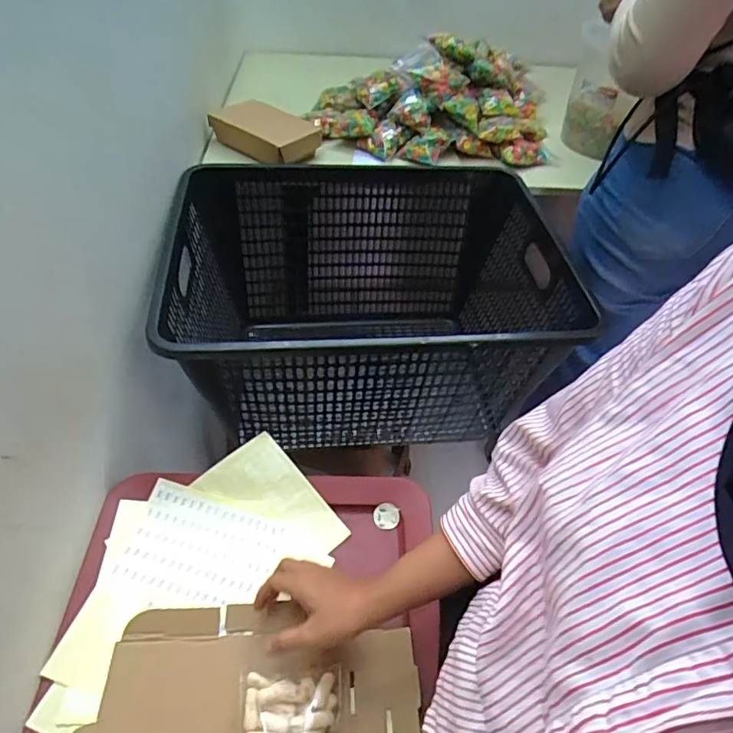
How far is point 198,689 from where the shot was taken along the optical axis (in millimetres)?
489

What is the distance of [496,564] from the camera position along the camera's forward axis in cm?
39.8

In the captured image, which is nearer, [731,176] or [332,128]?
[731,176]

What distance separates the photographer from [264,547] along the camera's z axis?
1.864 feet

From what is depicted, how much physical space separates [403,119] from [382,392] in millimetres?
553

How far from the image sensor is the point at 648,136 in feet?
2.26

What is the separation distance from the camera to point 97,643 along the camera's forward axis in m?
0.49

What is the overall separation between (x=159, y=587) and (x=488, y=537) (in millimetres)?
352

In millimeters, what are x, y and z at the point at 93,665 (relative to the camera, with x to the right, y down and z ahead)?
(-256, 280, 484)

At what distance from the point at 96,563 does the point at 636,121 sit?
0.90m

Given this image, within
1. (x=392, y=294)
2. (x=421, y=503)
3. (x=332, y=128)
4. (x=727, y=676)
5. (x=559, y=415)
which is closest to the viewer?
(x=727, y=676)

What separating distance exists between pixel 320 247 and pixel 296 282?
91 millimetres

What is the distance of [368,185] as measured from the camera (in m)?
0.90

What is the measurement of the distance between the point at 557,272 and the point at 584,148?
35.0cm

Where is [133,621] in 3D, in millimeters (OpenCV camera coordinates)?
(-229, 251, 509)

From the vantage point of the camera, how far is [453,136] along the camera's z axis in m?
0.95

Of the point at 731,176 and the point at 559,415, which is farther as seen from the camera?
the point at 731,176

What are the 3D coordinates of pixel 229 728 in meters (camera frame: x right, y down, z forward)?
(-0.126, 0.333, 0.475)

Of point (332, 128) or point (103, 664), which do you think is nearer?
point (103, 664)

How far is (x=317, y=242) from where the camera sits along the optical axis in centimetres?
96.6

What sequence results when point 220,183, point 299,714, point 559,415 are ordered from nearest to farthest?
point 559,415 → point 299,714 → point 220,183

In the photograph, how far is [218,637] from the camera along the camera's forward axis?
20.10 inches

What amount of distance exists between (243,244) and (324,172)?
195mm
